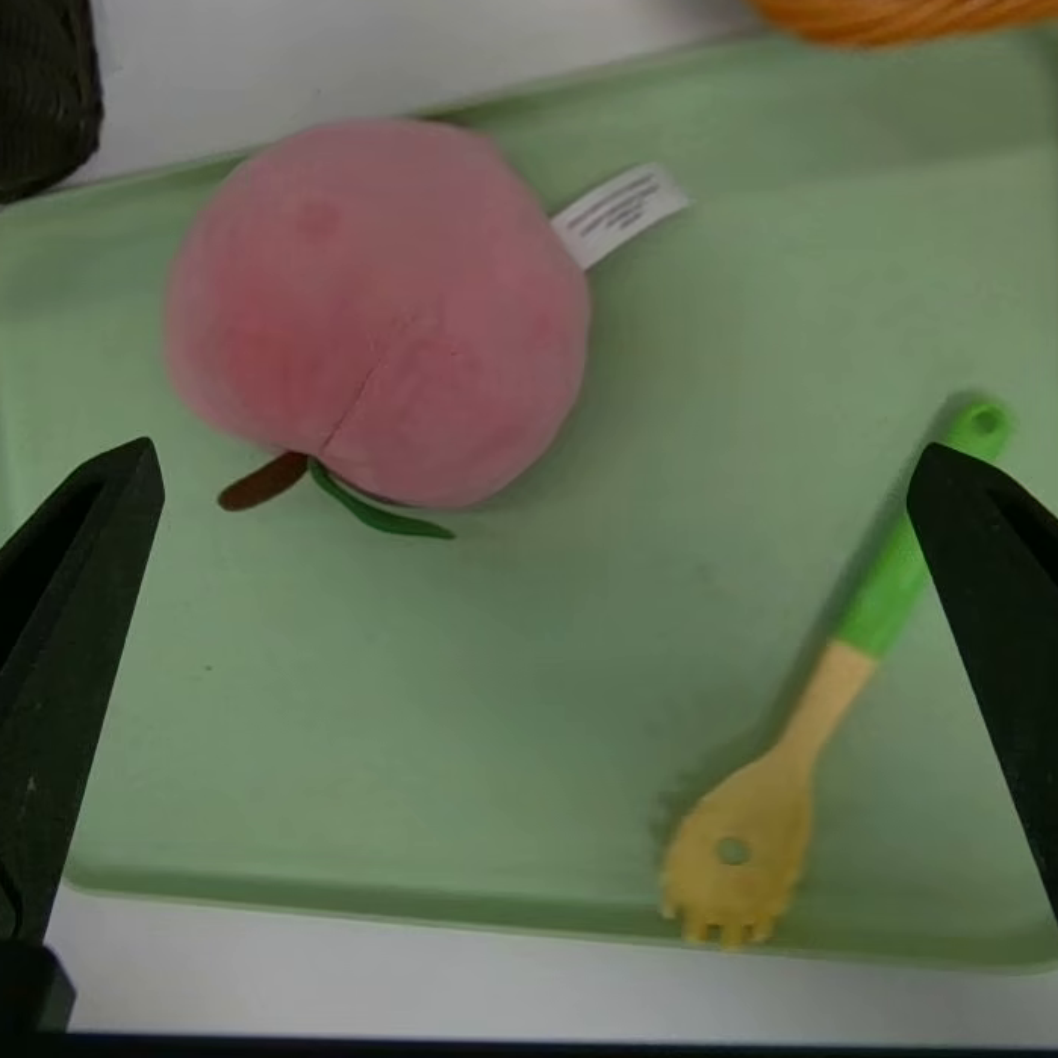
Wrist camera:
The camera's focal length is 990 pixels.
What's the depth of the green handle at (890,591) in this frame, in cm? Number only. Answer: 27.3
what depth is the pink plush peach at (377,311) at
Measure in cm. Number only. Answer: 24.3
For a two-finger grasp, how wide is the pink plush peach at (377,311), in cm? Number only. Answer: 11.3
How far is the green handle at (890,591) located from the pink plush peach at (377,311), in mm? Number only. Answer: 161
